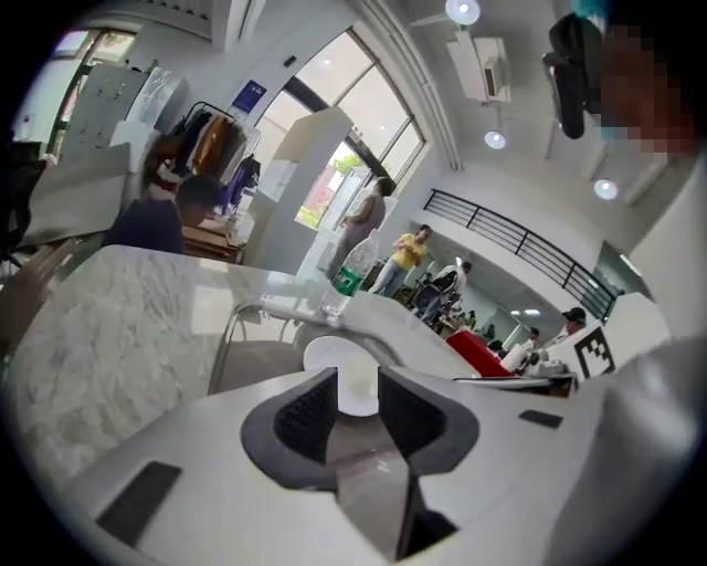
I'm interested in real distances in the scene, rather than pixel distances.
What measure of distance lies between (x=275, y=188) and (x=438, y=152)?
493.3 cm

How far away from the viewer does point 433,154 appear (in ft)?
12.39

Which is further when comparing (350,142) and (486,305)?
(486,305)

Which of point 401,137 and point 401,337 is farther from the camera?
point 401,137

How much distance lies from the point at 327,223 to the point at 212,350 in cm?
403.6

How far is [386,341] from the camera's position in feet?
1.47

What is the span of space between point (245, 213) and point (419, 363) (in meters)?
2.48

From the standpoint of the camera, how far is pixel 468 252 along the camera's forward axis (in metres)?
3.94

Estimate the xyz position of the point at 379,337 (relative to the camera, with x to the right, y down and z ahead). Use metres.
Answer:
(0.064, 0.146, 0.438)

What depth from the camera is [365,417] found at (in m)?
0.20

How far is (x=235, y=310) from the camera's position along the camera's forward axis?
0.23 meters

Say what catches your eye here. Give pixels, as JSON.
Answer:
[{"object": "black railing", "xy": [519, 243]}, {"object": "clothes rack", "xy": [210, 143]}, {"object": "wall air conditioner", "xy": [479, 65]}]

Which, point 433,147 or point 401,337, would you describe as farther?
point 433,147

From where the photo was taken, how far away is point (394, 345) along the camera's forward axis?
0.46 metres

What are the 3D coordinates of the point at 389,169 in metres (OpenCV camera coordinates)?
(0.884, -3.017, 3.838)

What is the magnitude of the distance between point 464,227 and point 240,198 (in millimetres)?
4968

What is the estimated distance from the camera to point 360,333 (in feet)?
1.35

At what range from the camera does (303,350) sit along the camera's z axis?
0.26 m
